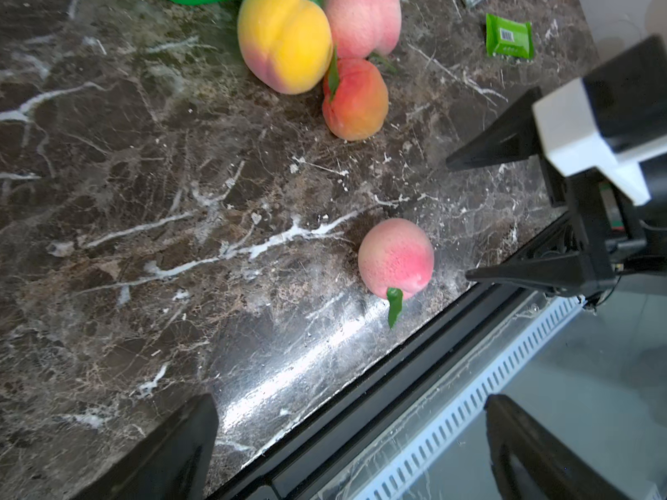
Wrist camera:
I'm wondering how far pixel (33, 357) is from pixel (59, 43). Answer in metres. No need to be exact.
0.24

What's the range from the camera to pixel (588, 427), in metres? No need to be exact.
0.41

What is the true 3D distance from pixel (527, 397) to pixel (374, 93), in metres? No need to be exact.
0.42

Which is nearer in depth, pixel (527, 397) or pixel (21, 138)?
pixel (21, 138)

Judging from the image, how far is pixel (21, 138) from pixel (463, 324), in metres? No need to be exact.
0.46

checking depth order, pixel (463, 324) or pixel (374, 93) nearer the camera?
pixel (374, 93)

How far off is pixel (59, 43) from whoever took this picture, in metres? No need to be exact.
0.24

